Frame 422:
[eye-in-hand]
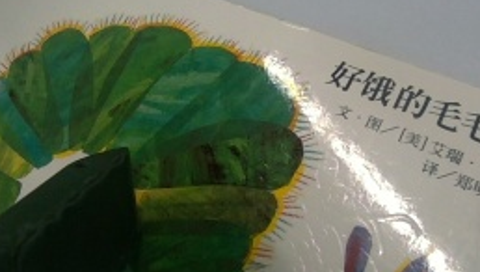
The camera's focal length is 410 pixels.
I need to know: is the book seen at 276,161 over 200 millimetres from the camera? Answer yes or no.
no
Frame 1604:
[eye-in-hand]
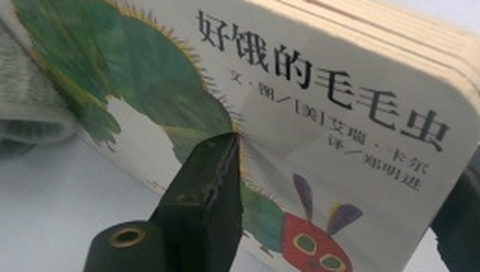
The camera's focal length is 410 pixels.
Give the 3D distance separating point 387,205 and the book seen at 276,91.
31 millimetres
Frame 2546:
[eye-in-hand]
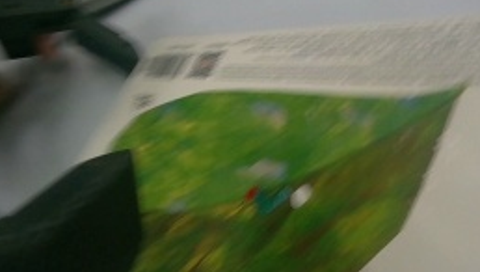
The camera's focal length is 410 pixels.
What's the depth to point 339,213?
108 millimetres
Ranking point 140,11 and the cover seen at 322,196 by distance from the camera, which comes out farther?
point 140,11
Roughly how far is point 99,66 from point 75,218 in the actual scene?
201 millimetres
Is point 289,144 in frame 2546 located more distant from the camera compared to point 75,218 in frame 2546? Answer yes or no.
yes
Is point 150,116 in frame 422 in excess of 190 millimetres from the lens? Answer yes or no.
no
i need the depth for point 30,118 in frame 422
123 millimetres
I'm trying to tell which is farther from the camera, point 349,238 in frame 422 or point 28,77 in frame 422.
point 28,77 in frame 422
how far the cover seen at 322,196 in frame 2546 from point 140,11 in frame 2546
198 millimetres
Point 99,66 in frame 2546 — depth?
253 millimetres
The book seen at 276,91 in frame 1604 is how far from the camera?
75 millimetres
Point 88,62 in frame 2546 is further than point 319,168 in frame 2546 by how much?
140 millimetres
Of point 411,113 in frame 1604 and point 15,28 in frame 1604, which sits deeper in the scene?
point 15,28 in frame 1604
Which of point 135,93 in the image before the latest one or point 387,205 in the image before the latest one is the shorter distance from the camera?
point 387,205 in the image before the latest one
